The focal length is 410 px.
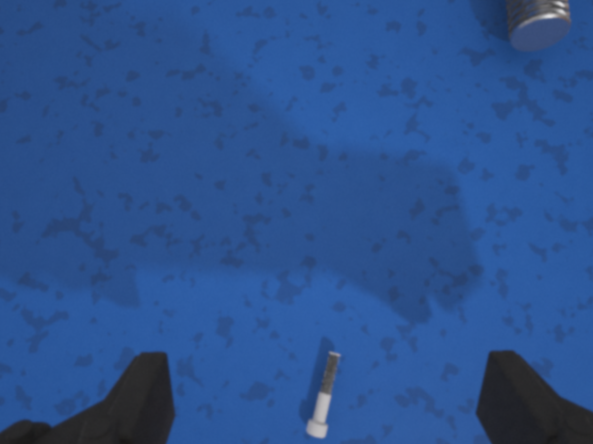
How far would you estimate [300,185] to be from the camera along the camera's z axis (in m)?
0.155

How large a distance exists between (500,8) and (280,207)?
0.125 m

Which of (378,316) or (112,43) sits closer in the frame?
(378,316)

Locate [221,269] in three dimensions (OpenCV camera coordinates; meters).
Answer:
(-0.027, 0.017, 0.148)

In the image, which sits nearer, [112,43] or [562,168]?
[562,168]

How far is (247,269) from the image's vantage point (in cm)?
14.8

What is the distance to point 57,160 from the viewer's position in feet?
0.530

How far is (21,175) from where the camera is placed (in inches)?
6.31

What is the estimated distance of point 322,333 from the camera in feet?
0.464

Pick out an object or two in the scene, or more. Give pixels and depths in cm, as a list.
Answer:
- bolt [323,398]: 13.1 cm

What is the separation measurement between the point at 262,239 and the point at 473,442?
0.097 metres

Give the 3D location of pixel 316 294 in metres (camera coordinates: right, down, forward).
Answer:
(0.007, 0.026, 0.145)

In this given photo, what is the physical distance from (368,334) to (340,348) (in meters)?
0.011

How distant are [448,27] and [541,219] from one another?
86mm

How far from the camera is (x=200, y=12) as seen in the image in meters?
0.176

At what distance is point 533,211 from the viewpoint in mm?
149

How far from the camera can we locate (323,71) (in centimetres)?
16.7
